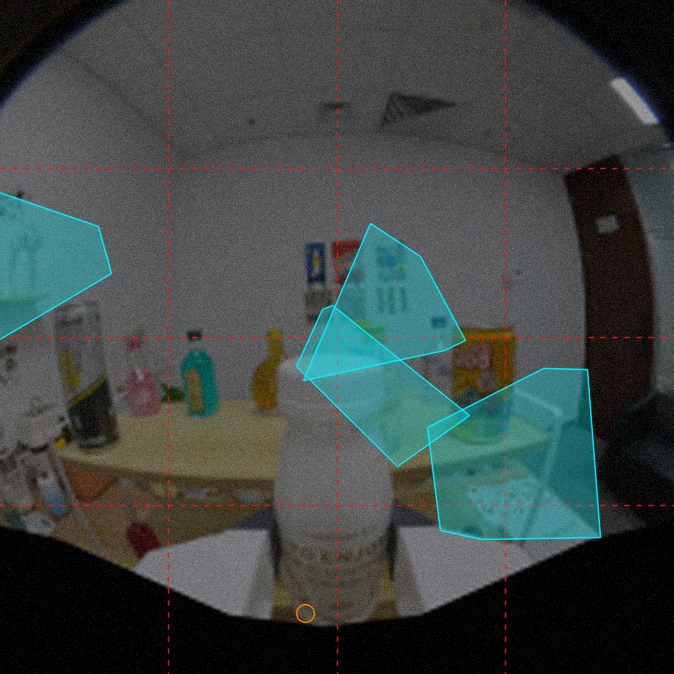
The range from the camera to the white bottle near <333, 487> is 8 cm.
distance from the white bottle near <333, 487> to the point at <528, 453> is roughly 20 cm
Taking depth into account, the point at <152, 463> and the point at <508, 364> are 29 cm apart.
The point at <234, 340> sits 203 cm from the camera.
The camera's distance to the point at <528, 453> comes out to 20 cm.
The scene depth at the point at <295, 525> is 9 cm.
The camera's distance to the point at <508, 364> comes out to 20 cm.
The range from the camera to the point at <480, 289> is 207 cm.
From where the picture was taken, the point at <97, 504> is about 50 cm away.
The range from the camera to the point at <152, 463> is 20 cm.
